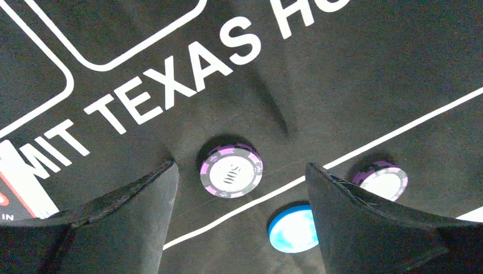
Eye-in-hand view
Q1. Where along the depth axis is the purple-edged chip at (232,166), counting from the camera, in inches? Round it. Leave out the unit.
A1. 6

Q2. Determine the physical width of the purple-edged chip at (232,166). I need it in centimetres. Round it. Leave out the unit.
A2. 4

